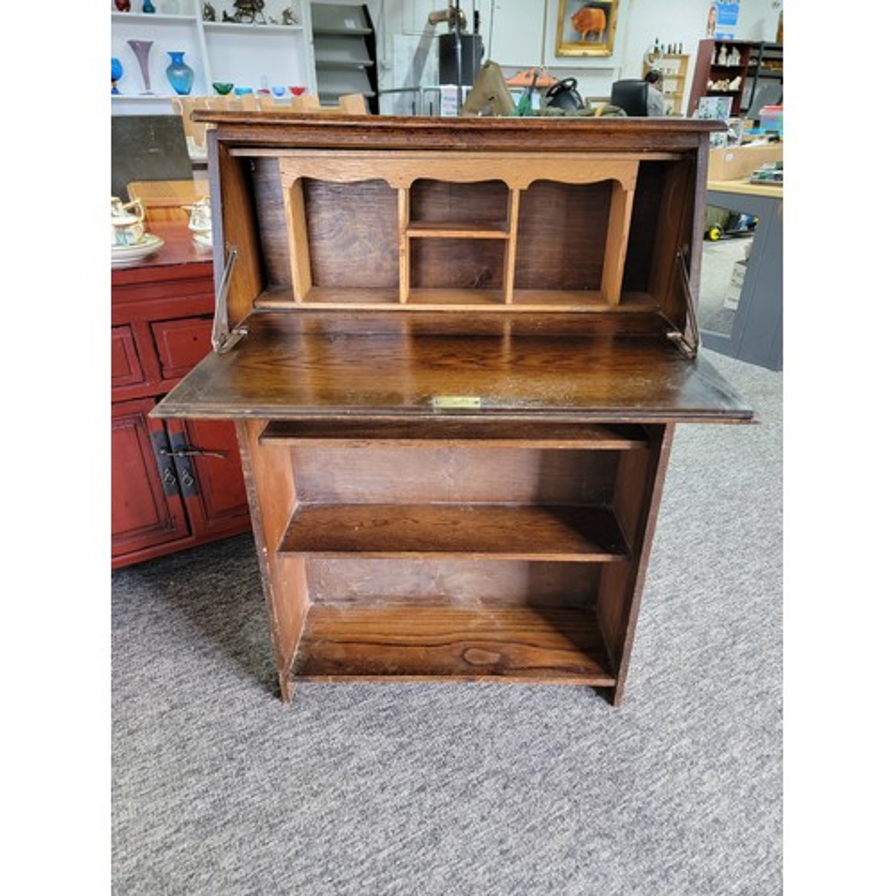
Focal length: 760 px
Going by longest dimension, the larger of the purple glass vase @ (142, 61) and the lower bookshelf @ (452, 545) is the lower bookshelf.
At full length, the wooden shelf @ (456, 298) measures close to 0.7m.
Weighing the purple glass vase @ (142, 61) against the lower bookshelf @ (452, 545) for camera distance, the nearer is the lower bookshelf.
